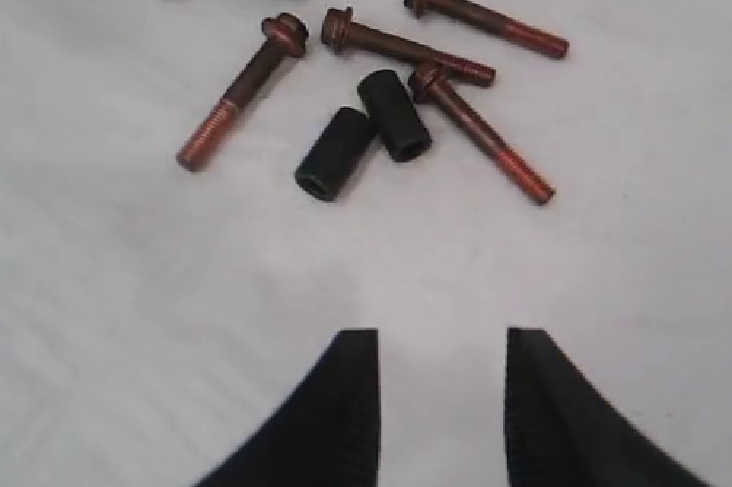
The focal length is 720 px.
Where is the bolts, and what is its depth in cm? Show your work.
Position in the image: (462, 127)
Opposite edges: (414, 70), (545, 201)
Size in the image = sqrt((545 - 414)^2 + (201 - 70)^2) = 185 px
Actual size ≈ 7.3 cm
Depth = focal length * actual size / size in the image = 720 * 7.3 / 185 = 28.4 cm
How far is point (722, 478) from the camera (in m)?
0.248
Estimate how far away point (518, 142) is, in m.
0.295
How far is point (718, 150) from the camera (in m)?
0.305
